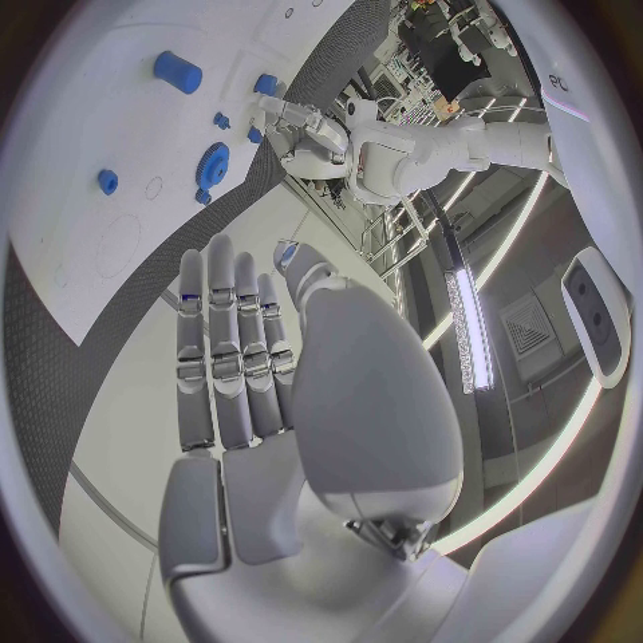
the spot at (444, 290) behind the spot at (324, 239) (depth):
91.3 cm.
camera range to the spot at (200, 190):
22.0 cm.
d(the spot at (324, 239), the spot at (444, 290)):
209.8 cm.
lens-to-spot at (173, 216) distance:
20.0 cm.
the spot at (476, 303) to the spot at (260, 160) depth separation:
13.8 cm.
the spot at (452, 355) distance from lens:
214.7 cm.
3D distance between the spot at (476, 303) and the spot at (452, 355):
216.2 cm.
